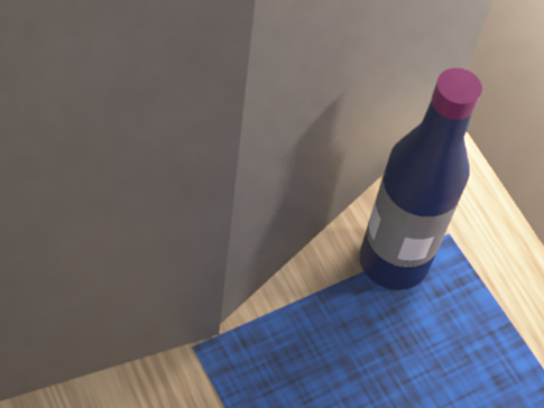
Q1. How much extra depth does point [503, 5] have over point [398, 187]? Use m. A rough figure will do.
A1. 0.65 metres

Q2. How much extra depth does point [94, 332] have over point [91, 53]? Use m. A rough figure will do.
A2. 0.25 metres

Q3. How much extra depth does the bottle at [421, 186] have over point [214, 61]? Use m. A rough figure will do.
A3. 0.21 metres

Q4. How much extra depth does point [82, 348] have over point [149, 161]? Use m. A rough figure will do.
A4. 0.17 metres

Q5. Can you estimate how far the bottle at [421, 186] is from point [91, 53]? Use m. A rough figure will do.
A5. 0.32 metres

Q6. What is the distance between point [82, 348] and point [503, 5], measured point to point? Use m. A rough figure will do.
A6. 0.87 metres

